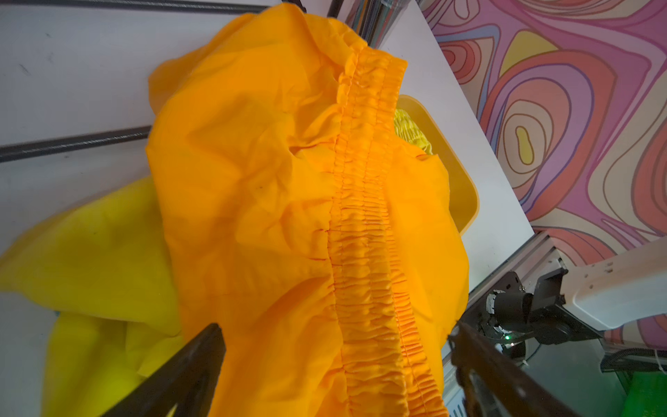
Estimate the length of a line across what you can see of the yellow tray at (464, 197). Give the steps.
Actual size ~ 23.7 cm
Edge pixels: (411, 97), (472, 221)
Size in the image = sqrt((472 - 411)**2 + (221 - 97)**2) = 138 px
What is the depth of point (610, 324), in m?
0.29
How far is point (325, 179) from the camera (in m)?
0.16
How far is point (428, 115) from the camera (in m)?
0.44
